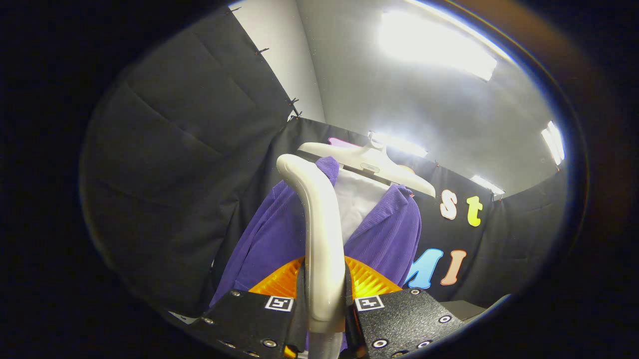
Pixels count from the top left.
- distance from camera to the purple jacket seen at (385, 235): 0.279 m
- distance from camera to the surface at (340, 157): 0.401 m
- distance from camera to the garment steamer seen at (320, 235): 0.114 m
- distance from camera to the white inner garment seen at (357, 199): 0.339 m
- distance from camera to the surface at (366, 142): 1.027 m
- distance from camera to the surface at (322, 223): 0.120 m
